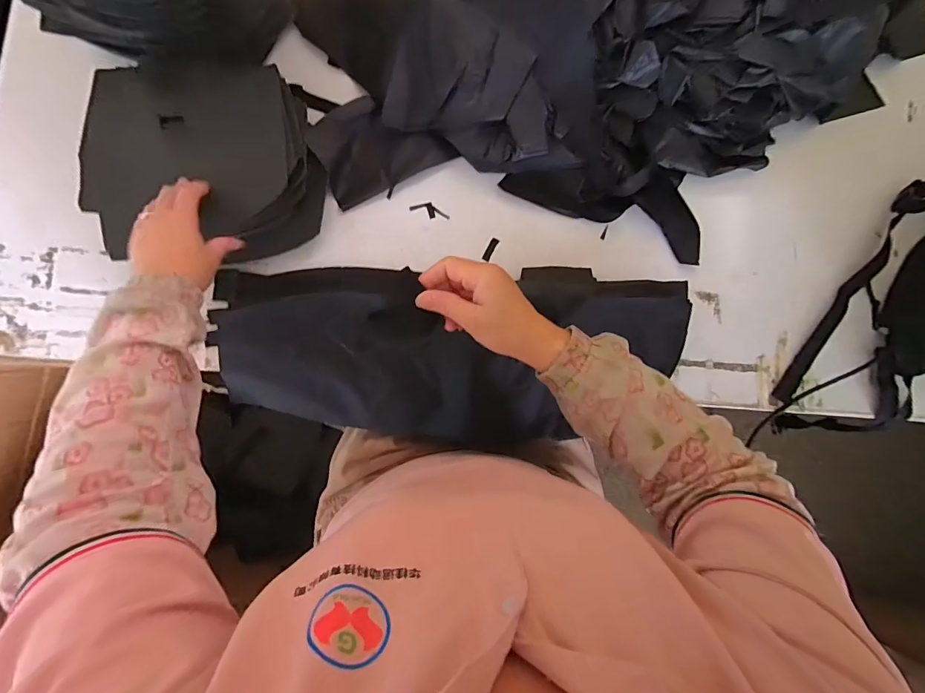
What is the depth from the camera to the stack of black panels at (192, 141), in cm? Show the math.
Edges: (78, 170), (325, 170)
Physical size parallel to the image plane ≈ 30.0 cm
Size in pixels = 325 − 78 = 247 px
Focal length ≈ 430 px
Distance from the camera = focal length × physical size / size in pixels = 430 × 30.0 / 247 = 52.2 cm
